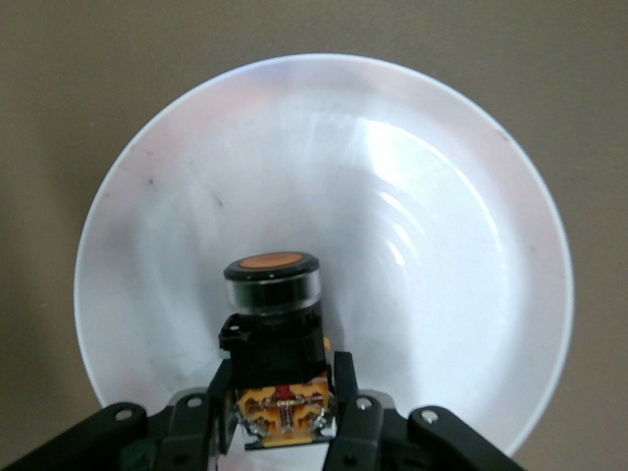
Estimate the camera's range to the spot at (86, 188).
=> That's 6.0 in.
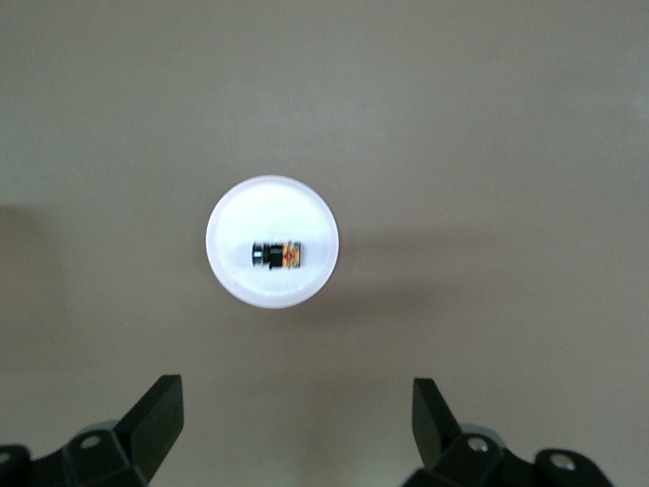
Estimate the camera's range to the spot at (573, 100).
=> That's 20.7 in.
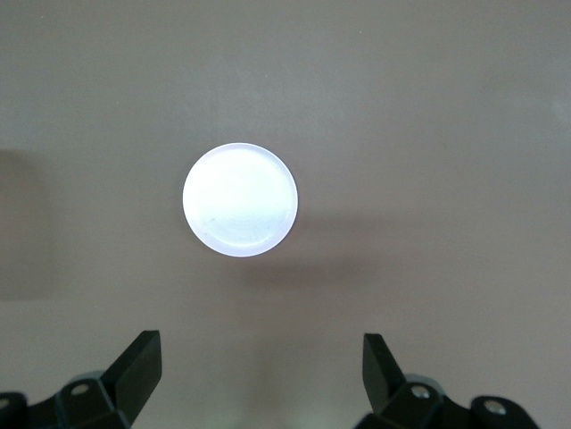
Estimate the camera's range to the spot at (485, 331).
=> That's 24.0 in.
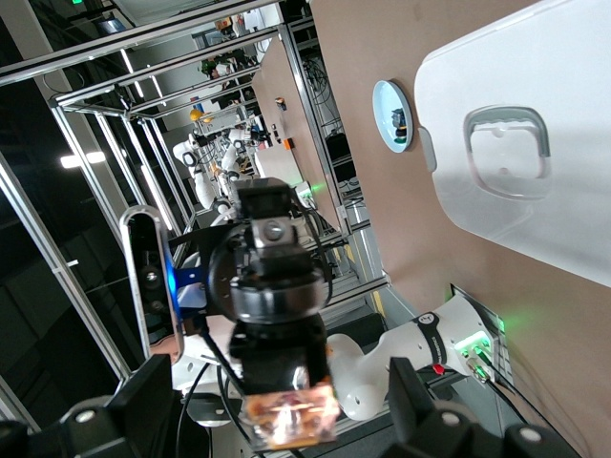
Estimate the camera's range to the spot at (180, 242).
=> That's 9.9 in.
